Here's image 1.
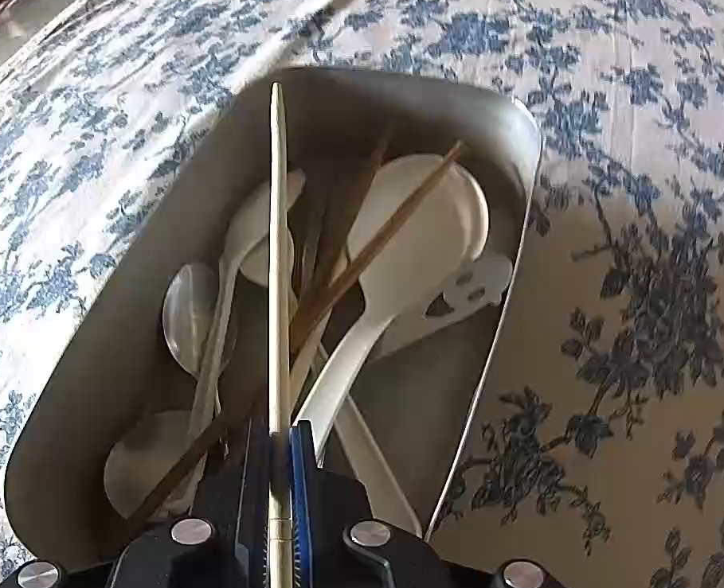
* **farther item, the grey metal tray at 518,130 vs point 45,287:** point 45,287
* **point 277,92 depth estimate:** 18.9 cm
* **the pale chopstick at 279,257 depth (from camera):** 14.6 cm
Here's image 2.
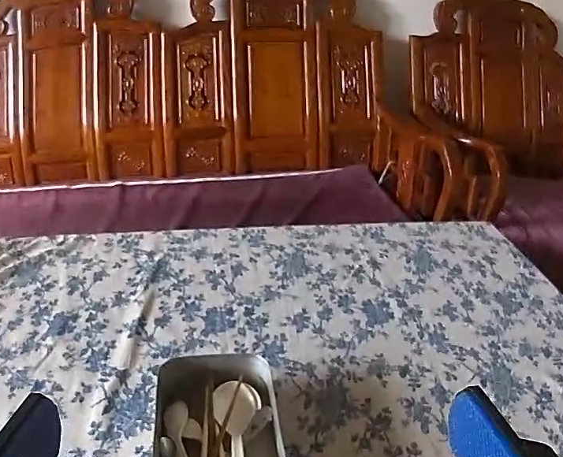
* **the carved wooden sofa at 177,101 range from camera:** 147.0 cm
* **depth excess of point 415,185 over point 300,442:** 77.0 cm
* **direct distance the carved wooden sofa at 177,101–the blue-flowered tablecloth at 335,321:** 103.6 cm
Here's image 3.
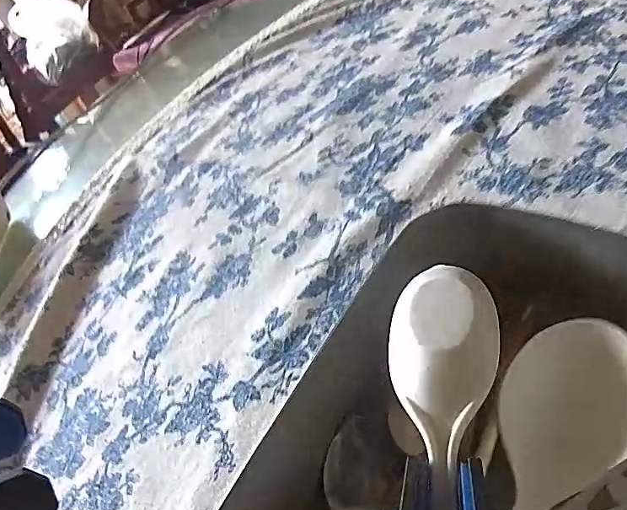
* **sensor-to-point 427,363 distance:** 12.6 cm
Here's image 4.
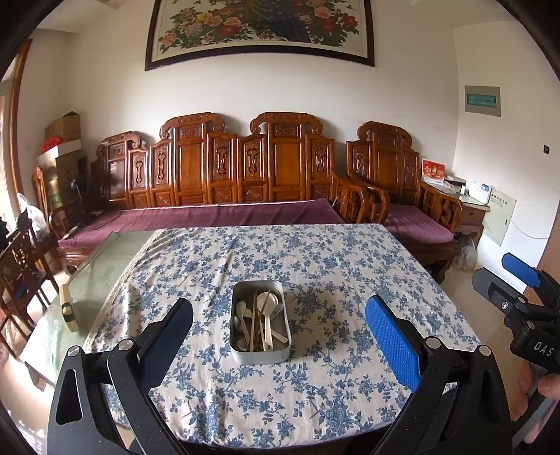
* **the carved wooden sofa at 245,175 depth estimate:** 147.4 cm
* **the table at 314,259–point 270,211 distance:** 70.4 cm
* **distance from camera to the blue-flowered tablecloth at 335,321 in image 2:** 67.9 cm
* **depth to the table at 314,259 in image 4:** 72.0 cm
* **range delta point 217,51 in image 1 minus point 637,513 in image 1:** 17.4 cm
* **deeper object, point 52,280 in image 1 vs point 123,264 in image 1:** point 52,280 in image 1
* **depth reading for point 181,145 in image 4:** 137.5 cm
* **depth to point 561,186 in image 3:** 25.1 cm
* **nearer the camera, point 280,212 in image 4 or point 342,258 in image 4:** point 342,258 in image 4
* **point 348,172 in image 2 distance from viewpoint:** 152.8 cm
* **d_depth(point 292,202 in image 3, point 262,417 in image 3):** 10.0 cm
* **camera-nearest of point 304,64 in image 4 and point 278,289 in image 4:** point 278,289 in image 4
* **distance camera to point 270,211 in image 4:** 135.8 cm
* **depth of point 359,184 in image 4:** 113.3 cm
